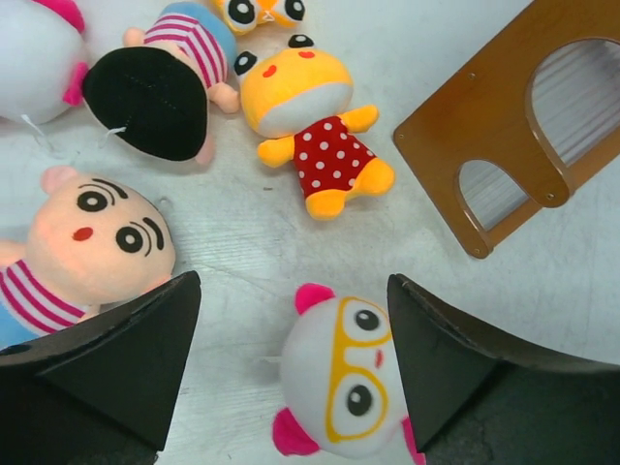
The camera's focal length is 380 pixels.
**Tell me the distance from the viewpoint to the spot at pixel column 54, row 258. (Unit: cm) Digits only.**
28.8

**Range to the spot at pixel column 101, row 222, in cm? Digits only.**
30.0

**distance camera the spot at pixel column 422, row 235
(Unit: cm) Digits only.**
47.0

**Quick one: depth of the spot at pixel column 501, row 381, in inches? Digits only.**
2.5

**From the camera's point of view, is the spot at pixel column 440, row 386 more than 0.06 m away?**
Yes.

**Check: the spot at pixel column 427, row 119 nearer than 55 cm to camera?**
Yes.

